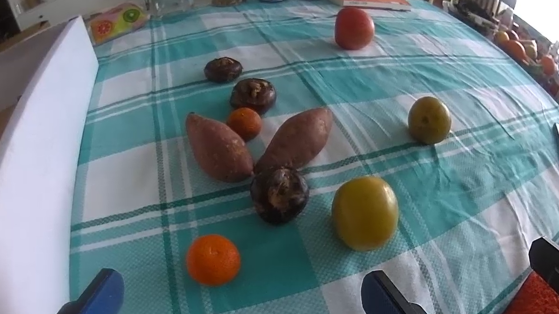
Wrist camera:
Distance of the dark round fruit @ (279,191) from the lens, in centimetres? 20.2 cm
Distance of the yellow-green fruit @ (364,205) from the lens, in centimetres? 17.0 cm
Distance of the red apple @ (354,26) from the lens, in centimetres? 33.6 cm
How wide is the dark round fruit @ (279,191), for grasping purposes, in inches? 1.6 in
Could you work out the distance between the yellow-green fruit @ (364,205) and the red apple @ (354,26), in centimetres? 30.2 cm
